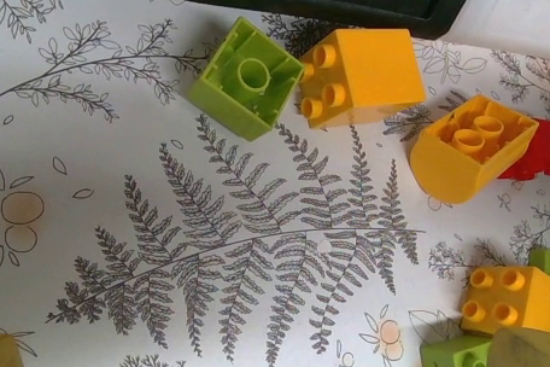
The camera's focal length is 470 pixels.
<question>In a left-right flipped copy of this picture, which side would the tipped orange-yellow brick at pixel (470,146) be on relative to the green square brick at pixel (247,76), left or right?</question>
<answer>left</answer>
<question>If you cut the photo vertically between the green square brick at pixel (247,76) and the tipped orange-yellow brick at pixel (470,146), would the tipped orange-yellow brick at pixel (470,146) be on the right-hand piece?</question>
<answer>yes</answer>
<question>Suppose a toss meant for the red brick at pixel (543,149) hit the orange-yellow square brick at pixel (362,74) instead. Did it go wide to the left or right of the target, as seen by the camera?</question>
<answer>left</answer>
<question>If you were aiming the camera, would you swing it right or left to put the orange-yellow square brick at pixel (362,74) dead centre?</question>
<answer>right</answer>
